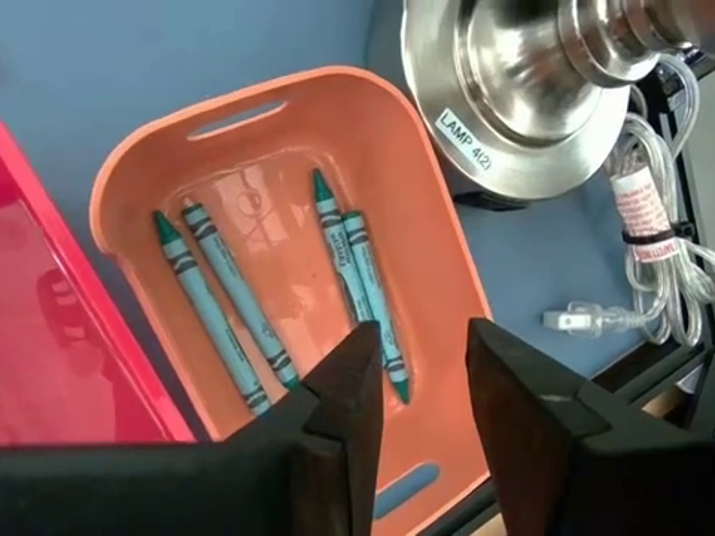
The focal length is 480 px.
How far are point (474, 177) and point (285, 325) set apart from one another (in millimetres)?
100

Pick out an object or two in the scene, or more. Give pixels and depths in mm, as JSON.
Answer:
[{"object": "orange tray", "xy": [273, 134], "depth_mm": 186}]

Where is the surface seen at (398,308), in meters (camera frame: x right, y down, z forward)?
(0.019, 0.019, 0.222)

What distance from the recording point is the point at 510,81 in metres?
0.188

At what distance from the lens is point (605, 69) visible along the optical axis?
0.533ft

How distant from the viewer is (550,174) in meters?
0.212

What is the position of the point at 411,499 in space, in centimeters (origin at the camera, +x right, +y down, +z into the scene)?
(2.1, 8.8, 18.3)

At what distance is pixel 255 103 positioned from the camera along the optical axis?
0.477 feet

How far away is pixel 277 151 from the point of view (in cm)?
19.9

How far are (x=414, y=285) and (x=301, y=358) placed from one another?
5.7 cm

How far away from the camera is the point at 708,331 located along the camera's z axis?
29.6cm

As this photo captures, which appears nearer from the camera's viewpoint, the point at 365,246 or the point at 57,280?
the point at 57,280

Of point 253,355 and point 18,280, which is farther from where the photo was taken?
point 253,355

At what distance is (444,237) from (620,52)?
0.085m

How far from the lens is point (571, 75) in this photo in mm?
177

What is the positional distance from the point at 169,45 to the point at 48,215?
0.092 meters

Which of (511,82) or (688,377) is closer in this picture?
(511,82)

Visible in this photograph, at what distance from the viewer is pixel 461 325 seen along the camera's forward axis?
7.50 inches
